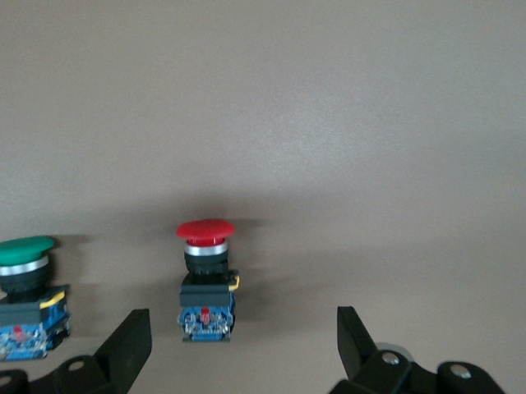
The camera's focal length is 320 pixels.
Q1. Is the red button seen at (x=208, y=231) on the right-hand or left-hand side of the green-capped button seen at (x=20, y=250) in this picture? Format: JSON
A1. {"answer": "right"}

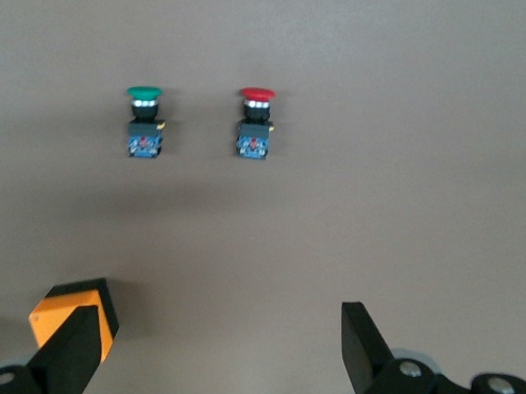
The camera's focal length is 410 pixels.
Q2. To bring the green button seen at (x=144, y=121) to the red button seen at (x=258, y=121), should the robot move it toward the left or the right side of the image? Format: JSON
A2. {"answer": "right"}

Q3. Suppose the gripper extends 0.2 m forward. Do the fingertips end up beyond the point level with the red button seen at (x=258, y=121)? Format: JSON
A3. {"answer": false}

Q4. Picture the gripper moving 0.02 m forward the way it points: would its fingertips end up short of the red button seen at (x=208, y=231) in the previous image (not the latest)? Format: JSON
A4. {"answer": true}

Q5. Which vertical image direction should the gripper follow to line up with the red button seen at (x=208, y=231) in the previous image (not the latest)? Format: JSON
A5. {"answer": "up"}

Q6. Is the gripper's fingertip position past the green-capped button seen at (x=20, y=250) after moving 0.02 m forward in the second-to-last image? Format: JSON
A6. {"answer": false}

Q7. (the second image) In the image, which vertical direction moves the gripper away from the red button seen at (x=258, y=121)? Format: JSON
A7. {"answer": "down"}

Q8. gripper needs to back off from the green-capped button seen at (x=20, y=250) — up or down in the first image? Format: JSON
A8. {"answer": "down"}

